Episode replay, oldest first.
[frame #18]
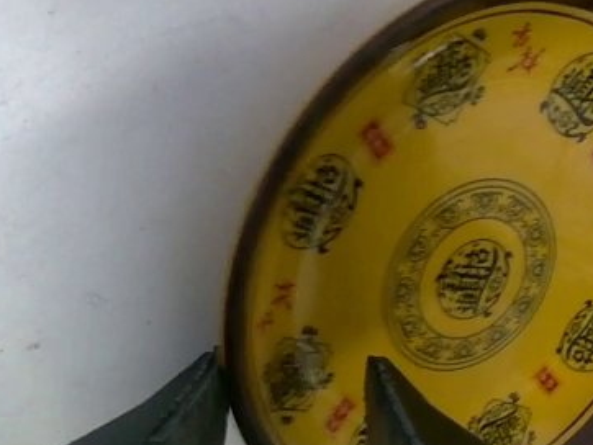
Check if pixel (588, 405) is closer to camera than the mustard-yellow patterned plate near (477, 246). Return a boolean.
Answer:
false
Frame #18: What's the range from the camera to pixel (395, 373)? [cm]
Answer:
12.4 centimeters
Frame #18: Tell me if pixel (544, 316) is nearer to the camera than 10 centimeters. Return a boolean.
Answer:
false
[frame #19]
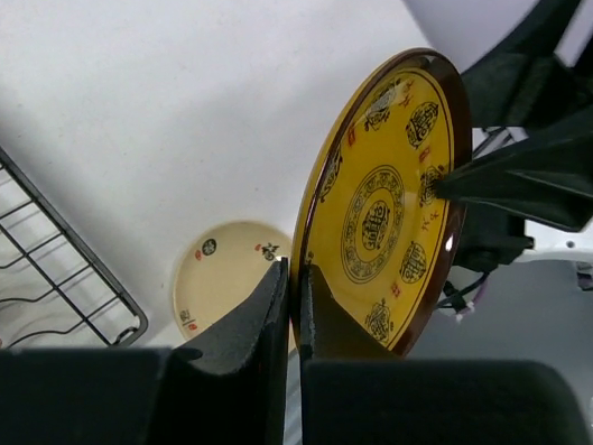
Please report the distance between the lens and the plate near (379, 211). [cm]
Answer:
20.1 centimeters
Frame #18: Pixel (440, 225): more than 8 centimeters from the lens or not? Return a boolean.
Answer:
true
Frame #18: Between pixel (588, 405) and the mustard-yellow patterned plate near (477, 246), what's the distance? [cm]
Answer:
7.6 centimeters
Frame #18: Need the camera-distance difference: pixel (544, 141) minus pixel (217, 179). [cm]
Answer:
2.2 centimeters
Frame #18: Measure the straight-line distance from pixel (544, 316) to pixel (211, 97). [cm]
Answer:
11.3 centimeters
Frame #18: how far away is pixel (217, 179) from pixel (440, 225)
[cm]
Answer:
5.6 centimeters
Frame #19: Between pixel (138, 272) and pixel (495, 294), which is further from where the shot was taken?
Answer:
pixel (495, 294)
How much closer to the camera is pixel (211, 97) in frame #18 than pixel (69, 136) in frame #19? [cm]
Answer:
29.2 centimeters
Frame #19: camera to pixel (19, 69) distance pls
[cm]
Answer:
41.6 centimeters
